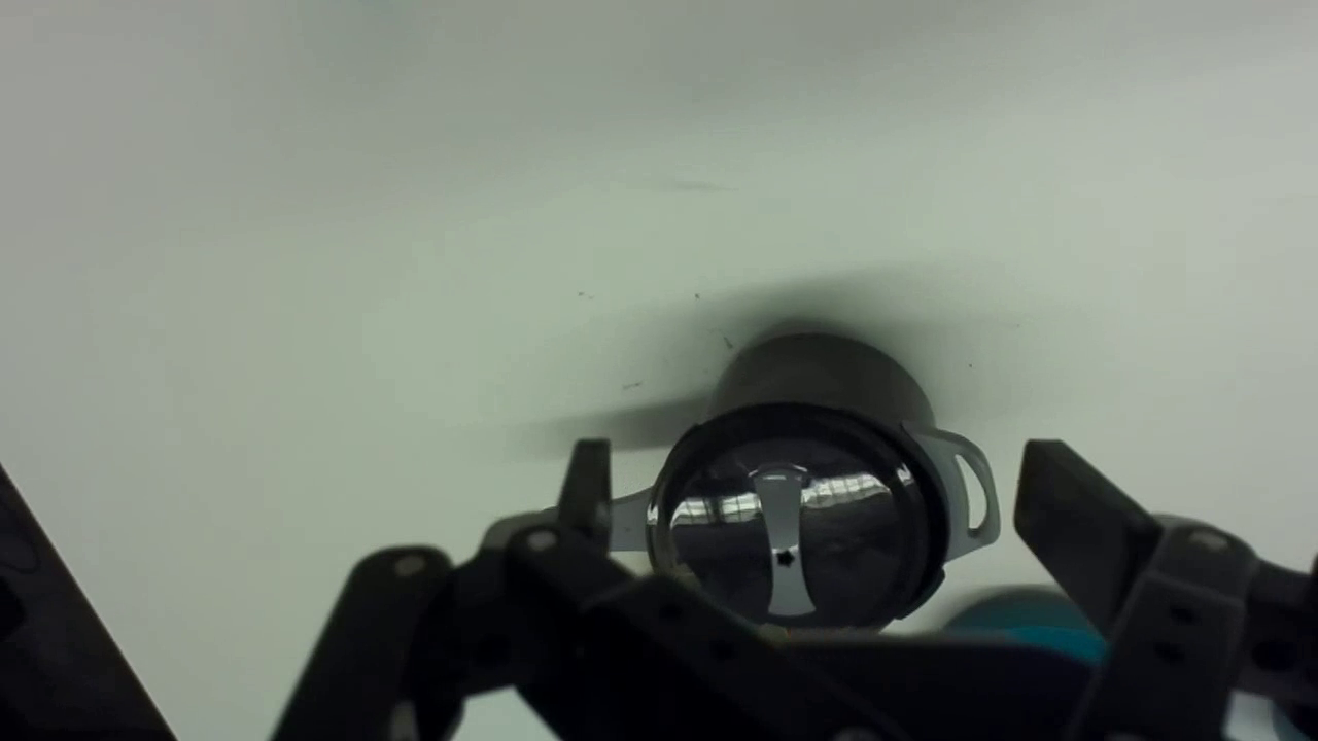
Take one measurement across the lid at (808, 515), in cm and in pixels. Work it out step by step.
Physical span ≈ 11.1 cm
Edge pixels: (652, 515), (935, 515)
Span in the image = 935 - 652 = 283 px
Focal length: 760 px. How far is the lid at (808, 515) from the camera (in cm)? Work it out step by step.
Distance = focal length × physical span / span in the image = 760 × 11.1 / 283 = 29.8 cm
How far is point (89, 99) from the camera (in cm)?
39.6
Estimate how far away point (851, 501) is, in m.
0.287
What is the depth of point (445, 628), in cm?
10.7
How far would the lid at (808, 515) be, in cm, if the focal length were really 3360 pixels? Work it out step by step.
Distance = focal length × physical span / span in the image = 3360 × 11.1 / 283 = 131.8 cm
